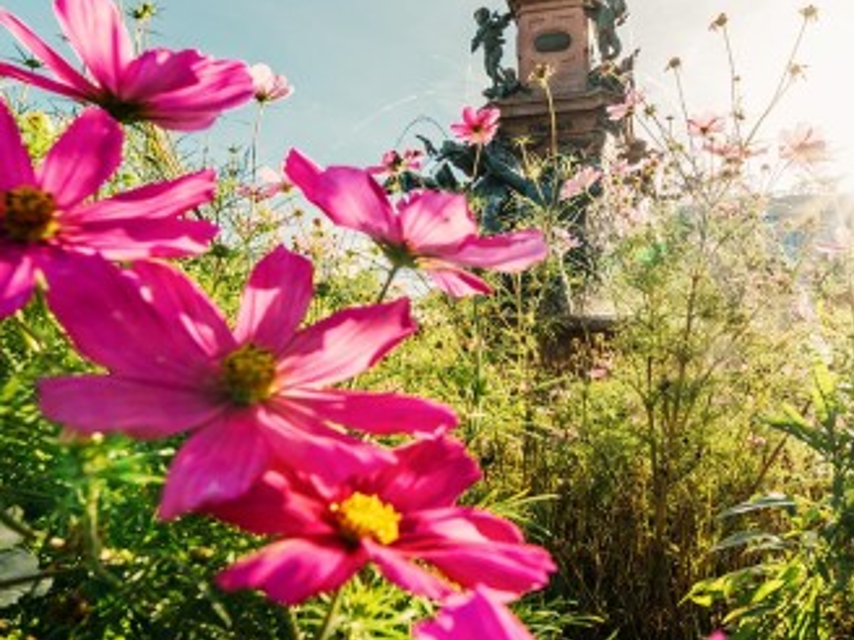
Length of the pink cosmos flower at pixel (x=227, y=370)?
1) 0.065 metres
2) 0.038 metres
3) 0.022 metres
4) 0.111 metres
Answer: 1) 0.065 metres
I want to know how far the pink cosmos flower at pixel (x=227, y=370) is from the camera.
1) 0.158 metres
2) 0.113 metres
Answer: 1) 0.158 metres
